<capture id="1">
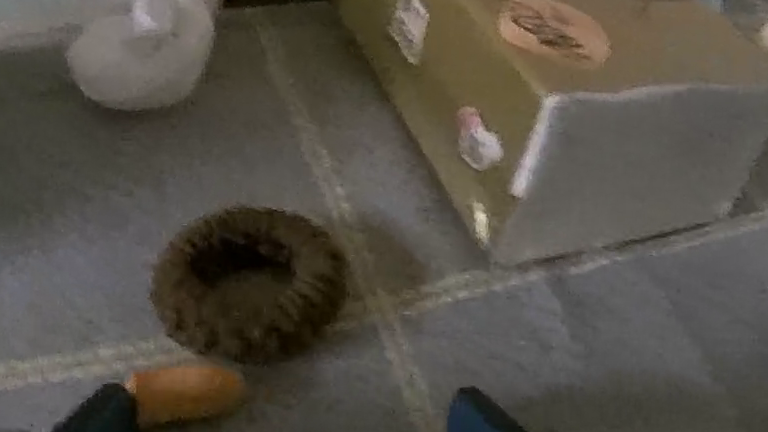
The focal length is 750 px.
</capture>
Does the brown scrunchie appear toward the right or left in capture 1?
Left.
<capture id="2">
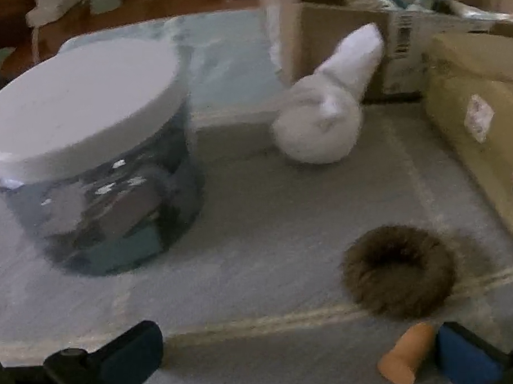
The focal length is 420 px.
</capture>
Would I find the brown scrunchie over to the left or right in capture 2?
Right.
